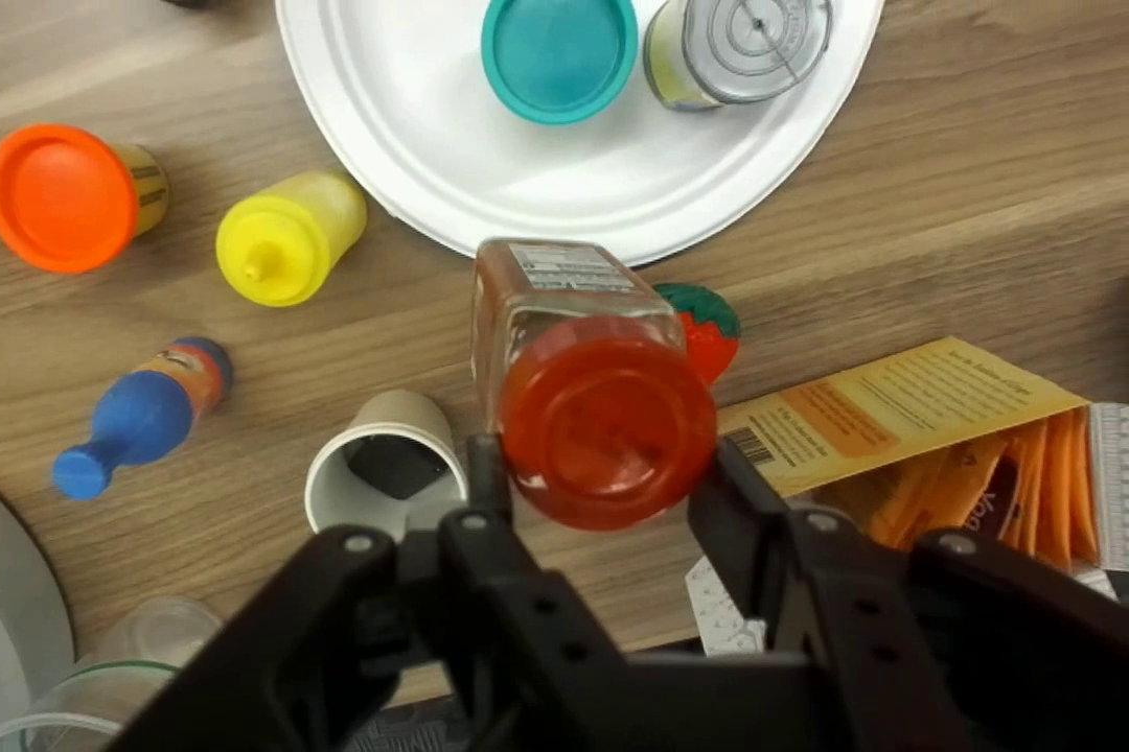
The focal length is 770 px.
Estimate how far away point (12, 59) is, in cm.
30.3
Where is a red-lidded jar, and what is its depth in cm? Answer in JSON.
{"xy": [597, 403], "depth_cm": 14.9}
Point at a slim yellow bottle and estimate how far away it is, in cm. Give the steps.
Pixel: (290, 228)
Edges: (248, 198), (333, 266)
Span in pixels = sqrt((333 - 248)^2 + (266 - 198)^2) = 109 px
Actual span: about 3.2 cm
Depth = focal length * actual span / span in pixels = 770 * 3.2 / 109 = 22.6 cm
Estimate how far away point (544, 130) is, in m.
0.304
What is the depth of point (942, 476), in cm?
27.9
